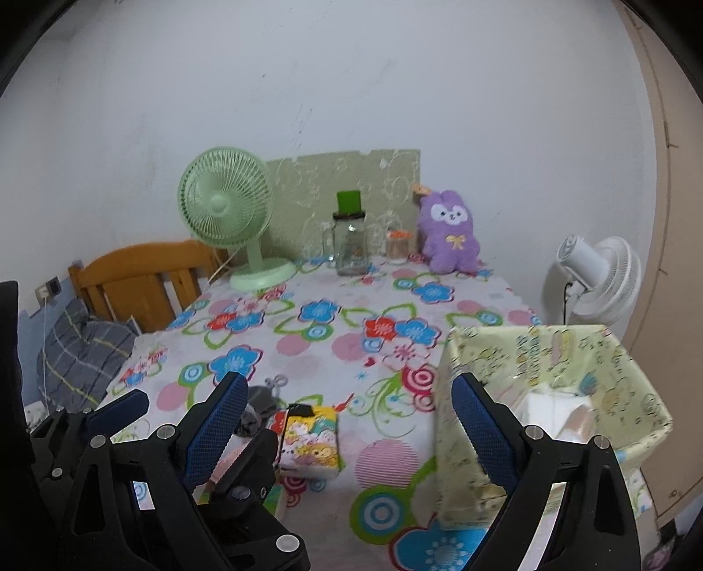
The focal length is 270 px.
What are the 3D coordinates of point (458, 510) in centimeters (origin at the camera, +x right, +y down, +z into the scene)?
(7.0, 13.4, 12.4)

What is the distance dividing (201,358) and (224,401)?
351 millimetres

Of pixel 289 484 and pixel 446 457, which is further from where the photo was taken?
pixel 289 484

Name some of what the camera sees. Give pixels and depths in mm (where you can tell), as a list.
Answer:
- green fan (226, 211): 469 mm
- purple plush rabbit (448, 233): 570 mm
- fabric bin (549, 352): 217 mm
- glass jar (350, 246)

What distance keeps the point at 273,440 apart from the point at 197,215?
1.694 ft

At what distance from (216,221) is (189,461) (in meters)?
0.515

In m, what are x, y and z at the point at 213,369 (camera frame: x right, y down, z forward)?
(-0.200, 0.101, 0.355)

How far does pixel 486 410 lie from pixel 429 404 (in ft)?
0.701

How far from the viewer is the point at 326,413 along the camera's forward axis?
0.250m

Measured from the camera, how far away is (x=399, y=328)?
1.368ft

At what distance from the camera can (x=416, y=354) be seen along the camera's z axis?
35.7 centimetres

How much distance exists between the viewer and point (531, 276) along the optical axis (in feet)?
2.396

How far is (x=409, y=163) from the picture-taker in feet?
2.027

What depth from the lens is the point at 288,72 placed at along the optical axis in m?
0.505

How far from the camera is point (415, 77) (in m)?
0.498

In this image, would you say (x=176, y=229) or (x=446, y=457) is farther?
(x=176, y=229)

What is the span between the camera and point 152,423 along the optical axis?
0.256 metres

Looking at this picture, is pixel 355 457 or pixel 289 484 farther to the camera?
pixel 355 457
